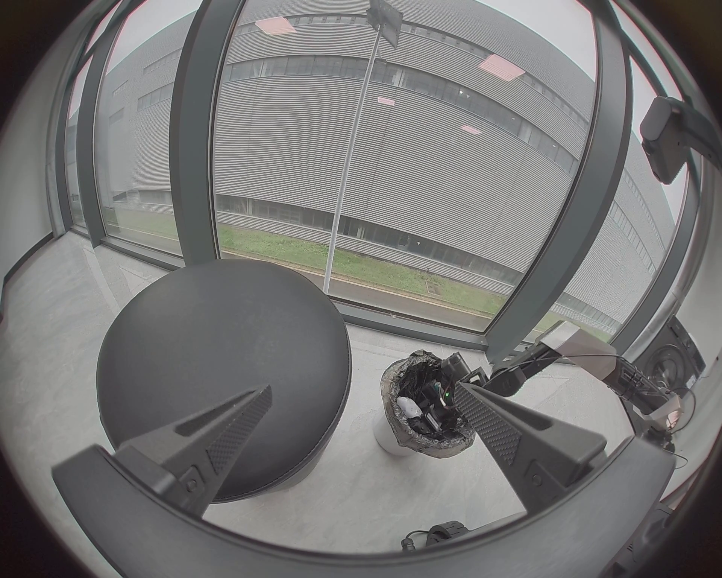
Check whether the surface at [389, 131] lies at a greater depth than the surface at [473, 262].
No
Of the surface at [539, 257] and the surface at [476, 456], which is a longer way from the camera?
The surface at [539, 257] is the more distant one.
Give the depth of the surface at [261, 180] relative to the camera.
That's 60.4 centimeters.
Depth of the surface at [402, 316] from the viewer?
The camera is 87.8 centimeters from the surface at [402, 316].
